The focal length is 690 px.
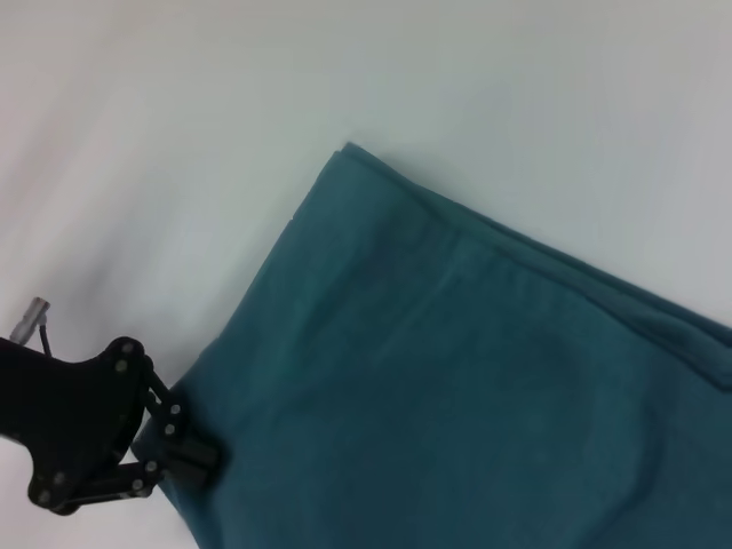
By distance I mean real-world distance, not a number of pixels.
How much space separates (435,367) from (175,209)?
0.217m

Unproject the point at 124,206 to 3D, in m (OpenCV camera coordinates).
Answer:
(-0.170, -0.048, 0.477)

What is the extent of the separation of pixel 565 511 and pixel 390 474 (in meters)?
0.081

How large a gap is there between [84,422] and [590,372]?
235mm

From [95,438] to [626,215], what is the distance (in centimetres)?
27.0

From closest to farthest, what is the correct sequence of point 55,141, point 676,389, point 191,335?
point 676,389 → point 191,335 → point 55,141

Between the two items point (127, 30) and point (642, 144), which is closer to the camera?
point (642, 144)

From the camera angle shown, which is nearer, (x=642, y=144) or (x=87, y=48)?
(x=642, y=144)

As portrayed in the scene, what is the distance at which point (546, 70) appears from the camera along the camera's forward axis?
14.67 inches

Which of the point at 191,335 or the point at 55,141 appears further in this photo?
the point at 55,141

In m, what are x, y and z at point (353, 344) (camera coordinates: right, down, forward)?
(-0.010, 0.035, 0.353)

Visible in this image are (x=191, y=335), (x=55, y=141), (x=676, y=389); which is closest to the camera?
(x=676, y=389)

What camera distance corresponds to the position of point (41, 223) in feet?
1.671

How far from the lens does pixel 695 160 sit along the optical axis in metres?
0.322

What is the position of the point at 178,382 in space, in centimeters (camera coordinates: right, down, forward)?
(-10.8, 5.9, 38.8)

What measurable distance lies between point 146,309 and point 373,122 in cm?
18.3

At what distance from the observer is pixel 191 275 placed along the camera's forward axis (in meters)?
0.431

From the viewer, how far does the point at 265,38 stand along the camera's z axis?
0.473 meters

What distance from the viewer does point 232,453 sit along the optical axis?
0.363 metres

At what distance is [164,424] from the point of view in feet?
1.174

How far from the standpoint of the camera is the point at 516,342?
1.069ft

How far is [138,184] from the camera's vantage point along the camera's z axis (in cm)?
47.8

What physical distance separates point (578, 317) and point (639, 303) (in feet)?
0.088
